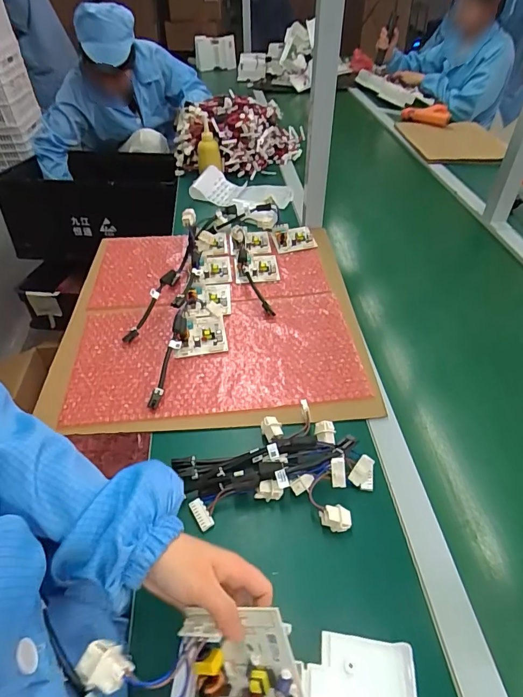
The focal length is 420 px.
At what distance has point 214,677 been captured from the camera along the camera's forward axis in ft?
1.061

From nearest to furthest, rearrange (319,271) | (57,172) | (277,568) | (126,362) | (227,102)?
(277,568) → (126,362) → (319,271) → (227,102) → (57,172)

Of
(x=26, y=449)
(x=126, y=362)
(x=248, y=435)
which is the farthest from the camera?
(x=126, y=362)

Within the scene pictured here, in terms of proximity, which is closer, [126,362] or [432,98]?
[126,362]

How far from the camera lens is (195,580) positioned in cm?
30.1

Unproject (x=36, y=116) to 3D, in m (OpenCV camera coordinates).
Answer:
(-1.150, -1.183, 2.155)

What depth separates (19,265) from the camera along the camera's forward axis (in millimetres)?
1457

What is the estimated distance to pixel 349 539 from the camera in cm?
47.7

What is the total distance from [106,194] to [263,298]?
81.2 cm

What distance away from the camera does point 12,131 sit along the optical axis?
212.2 centimetres

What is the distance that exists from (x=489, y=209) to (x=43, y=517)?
3.727 ft

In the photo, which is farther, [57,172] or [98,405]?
[57,172]

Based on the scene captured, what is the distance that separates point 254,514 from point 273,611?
189mm

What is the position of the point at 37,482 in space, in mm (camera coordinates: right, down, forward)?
(-163, 98, 308)

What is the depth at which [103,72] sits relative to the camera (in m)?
1.521

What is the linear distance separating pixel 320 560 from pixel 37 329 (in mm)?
1228

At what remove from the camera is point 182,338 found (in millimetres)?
657

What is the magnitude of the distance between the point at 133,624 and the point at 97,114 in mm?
1696

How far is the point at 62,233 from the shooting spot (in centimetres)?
140.7

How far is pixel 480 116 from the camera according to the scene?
2221 millimetres

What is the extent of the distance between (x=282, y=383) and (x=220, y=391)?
0.092 meters

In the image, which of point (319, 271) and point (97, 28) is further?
point (97, 28)

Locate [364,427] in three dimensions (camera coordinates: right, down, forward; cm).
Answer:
(14.2, 10.9, 58.3)
